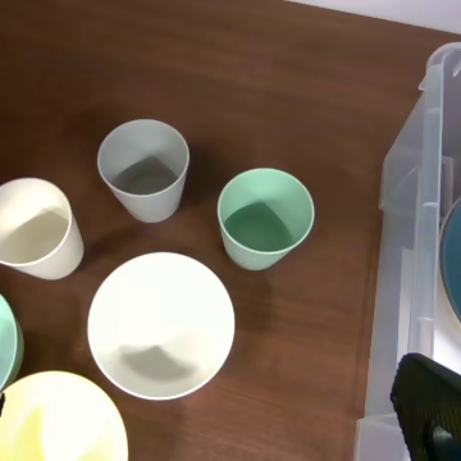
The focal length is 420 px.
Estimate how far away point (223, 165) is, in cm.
45.1
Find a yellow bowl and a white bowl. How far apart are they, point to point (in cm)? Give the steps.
Yellow bowl: at (60, 416), depth: about 35.4 cm
White bowl: at (163, 324), depth: about 38.5 cm
Offset in the image plane: about 11.2 cm
Depth offset = 38.5 - 35.4 = 3.1 cm
Total distance = sqrt(offset in the image plane^2 + depth offset^2) = sqrt(11.2^2 + 3.1^2) = 11.6 cm
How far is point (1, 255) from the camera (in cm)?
35.1
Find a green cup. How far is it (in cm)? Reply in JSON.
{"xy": [264, 218], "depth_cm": 41.3}
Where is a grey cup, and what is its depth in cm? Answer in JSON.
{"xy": [142, 168], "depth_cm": 42.1}
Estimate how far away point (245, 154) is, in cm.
45.6
